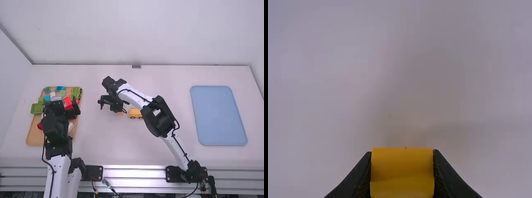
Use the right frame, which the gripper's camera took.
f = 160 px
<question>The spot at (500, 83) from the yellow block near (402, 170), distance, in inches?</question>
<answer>3.4 inches</answer>
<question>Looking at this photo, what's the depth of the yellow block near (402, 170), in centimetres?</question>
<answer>8.0 centimetres</answer>
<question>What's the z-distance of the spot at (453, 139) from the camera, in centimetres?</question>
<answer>12.1 centimetres</answer>
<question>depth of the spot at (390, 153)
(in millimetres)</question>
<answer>83 millimetres</answer>
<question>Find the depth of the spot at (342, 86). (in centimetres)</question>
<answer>11.4 centimetres</answer>
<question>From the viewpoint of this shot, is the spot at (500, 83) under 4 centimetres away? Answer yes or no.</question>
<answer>no</answer>
